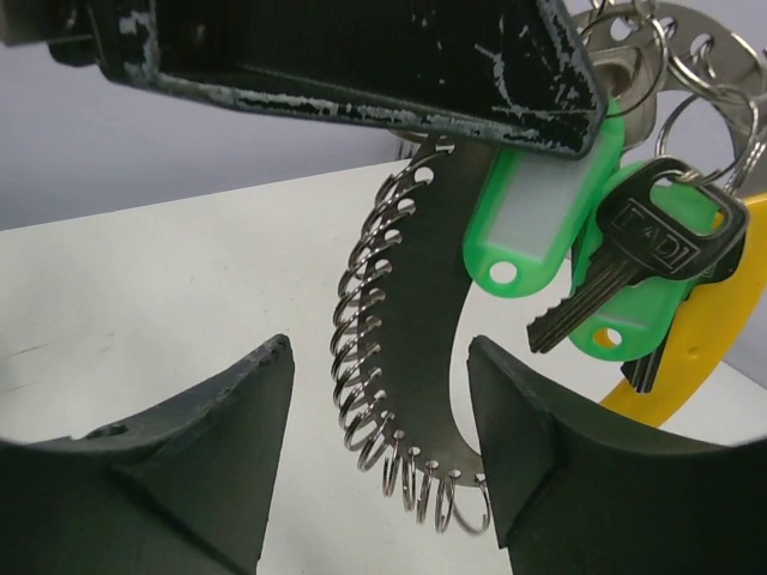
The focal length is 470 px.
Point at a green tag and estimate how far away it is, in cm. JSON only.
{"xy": [539, 198], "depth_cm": 9.8}
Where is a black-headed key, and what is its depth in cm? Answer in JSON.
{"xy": [645, 244], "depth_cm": 9.6}
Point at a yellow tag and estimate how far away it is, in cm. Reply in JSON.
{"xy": [704, 332], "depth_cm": 11.0}
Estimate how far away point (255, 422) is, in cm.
10.8
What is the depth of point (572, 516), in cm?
7.1
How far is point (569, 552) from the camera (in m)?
0.074
